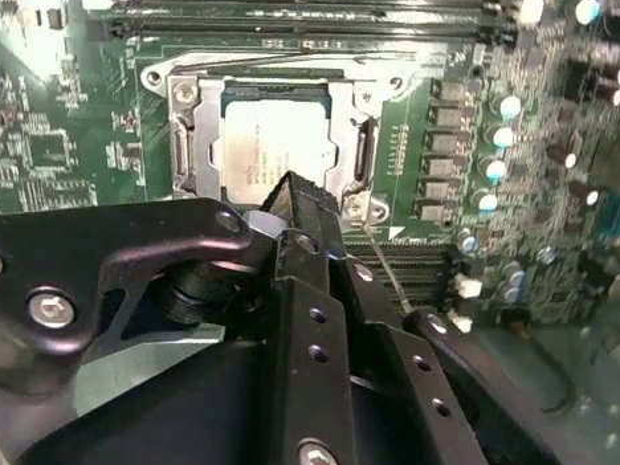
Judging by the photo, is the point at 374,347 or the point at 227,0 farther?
the point at 227,0

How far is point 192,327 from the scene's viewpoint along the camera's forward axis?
11.2cm

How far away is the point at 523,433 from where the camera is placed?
102 millimetres

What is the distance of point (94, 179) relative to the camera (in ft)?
0.71

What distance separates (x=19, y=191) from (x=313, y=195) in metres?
0.14

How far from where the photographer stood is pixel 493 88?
218 mm

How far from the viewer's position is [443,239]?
247 mm

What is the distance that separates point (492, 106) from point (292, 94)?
8.3cm

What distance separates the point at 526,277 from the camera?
10.32 inches

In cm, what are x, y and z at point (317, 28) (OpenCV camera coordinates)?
(0.3, -7.7, 19.8)

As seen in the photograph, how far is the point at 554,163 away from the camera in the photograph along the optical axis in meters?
0.24

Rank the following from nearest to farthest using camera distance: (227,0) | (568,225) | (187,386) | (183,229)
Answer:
(187,386)
(183,229)
(227,0)
(568,225)

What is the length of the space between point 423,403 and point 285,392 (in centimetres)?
2.6

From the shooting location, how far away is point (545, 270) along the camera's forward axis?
10.33 inches

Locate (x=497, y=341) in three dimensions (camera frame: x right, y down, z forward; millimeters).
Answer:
(92, 54, 266)

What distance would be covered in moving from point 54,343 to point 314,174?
0.16m

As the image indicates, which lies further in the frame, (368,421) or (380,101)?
(380,101)

